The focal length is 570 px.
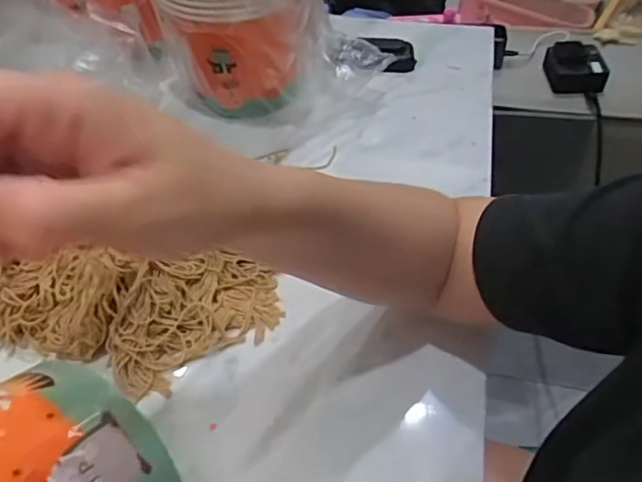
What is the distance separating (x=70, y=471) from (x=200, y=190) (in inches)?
5.61

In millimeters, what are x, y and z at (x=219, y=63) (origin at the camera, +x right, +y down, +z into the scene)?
(-111, -193, 619)

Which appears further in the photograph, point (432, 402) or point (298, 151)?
point (298, 151)

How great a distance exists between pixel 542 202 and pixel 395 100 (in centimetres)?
34.6

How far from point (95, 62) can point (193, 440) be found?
45.2cm

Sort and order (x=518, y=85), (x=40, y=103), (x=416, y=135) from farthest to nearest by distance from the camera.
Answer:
(x=518, y=85)
(x=416, y=135)
(x=40, y=103)

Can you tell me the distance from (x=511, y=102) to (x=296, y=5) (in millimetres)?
398

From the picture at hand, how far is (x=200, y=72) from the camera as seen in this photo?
2.088 feet

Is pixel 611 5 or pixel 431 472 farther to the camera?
pixel 611 5

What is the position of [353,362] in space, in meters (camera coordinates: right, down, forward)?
(0.026, 0.098, 0.457)

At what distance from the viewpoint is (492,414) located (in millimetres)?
1027

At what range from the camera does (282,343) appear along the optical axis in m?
0.473

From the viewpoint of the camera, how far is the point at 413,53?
2.415 ft

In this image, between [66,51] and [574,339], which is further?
[66,51]

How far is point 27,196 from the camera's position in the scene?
17.4 centimetres

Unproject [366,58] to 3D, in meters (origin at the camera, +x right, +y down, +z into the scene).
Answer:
(0.052, -0.208, 0.648)

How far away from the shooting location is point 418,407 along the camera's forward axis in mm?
430

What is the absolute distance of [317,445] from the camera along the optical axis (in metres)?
0.415

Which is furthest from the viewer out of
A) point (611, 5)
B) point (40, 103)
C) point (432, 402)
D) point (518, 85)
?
point (611, 5)

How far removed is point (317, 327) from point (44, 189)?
32.4 centimetres

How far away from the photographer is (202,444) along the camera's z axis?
0.415 meters

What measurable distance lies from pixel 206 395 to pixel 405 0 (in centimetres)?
114.2

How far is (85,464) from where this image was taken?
258mm
